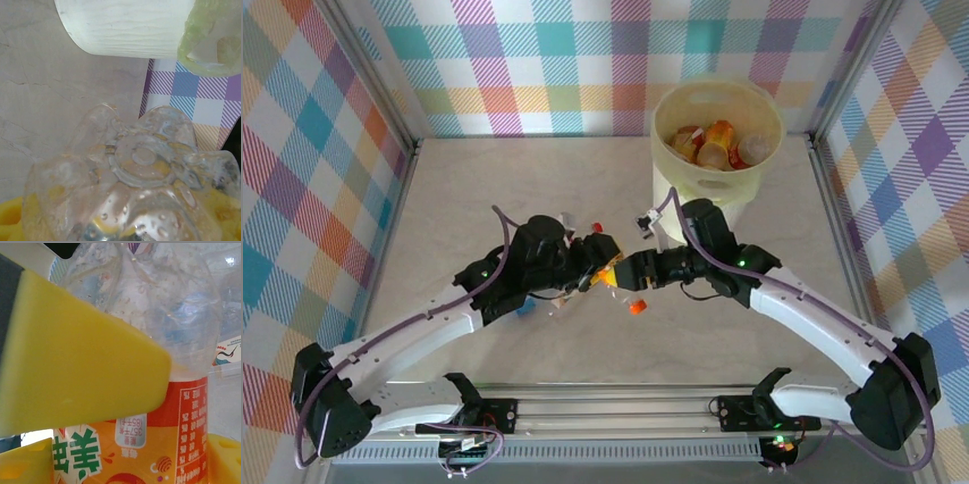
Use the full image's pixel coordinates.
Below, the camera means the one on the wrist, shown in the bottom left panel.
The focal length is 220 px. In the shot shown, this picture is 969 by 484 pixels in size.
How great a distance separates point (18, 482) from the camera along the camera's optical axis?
0.059 metres

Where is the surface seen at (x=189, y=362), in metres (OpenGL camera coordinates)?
(0.022, 0.000, -0.070)

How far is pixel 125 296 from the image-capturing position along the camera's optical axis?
0.078 metres

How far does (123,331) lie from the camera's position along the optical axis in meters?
0.056

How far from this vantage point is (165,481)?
62 millimetres

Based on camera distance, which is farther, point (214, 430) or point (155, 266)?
point (214, 430)

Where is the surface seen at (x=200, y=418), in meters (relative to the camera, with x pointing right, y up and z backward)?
(0.026, -0.018, -0.069)

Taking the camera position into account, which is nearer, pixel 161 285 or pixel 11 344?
pixel 11 344

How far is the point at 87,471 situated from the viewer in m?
0.065

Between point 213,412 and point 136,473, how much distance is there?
281mm

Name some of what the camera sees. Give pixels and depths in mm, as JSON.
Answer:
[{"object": "orange-labelled bottle", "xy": [136, 453], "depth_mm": 61}]

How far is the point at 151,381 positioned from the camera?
6.0cm

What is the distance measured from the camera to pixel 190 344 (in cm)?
7.2

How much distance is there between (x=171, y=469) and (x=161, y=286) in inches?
2.39

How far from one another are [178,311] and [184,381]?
2.5cm

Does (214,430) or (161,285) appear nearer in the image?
(161,285)

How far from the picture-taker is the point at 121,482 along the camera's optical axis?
0.062 m
